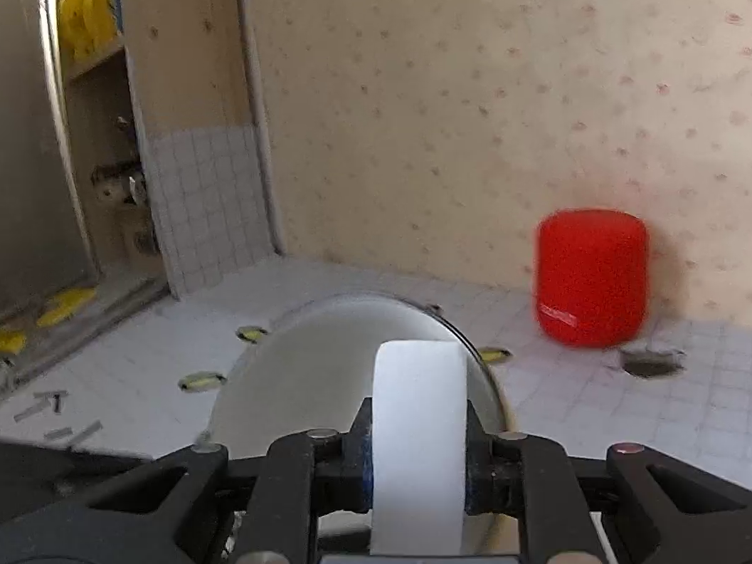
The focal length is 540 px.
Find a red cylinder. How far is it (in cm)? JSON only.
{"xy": [591, 276], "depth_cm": 30.5}
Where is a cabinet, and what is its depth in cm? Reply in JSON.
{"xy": [188, 22], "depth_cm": 42.7}
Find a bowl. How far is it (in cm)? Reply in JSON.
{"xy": [314, 362], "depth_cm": 17.0}
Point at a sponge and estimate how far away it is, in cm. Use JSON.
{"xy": [418, 447], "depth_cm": 9.7}
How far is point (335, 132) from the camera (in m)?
0.461
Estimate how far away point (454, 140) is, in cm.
39.8
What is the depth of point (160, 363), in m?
0.353
